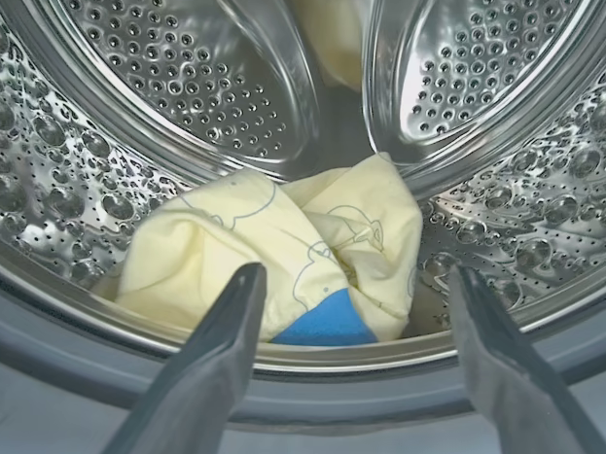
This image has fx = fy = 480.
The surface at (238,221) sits 30 centimeters from the camera.
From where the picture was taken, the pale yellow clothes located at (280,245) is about 29 centimeters away.
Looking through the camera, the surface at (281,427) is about 21 centimeters away.
